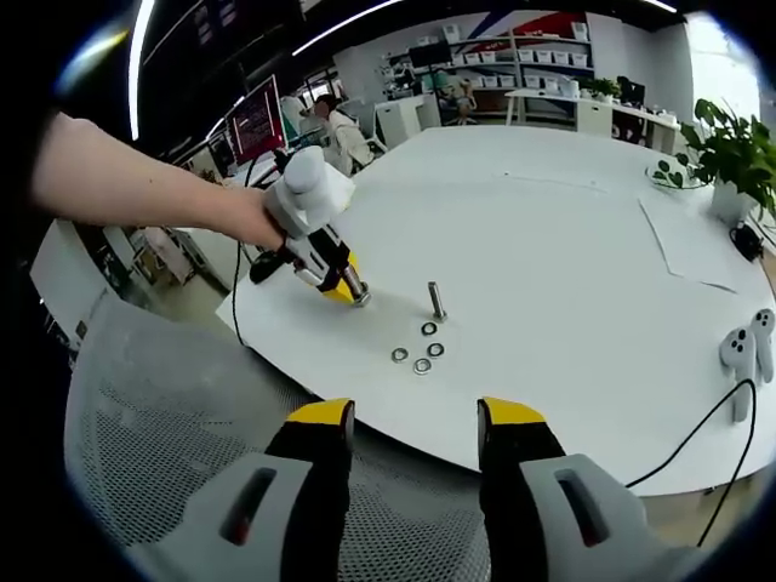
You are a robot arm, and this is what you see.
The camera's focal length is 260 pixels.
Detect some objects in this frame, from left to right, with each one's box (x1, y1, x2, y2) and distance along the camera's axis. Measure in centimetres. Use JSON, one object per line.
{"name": "white desk", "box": [236, 126, 775, 495], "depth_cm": 33.8}
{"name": "metal ring washer", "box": [413, 358, 432, 375], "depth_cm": 27.5}
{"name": "metal ring washer", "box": [427, 343, 445, 358], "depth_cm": 28.6}

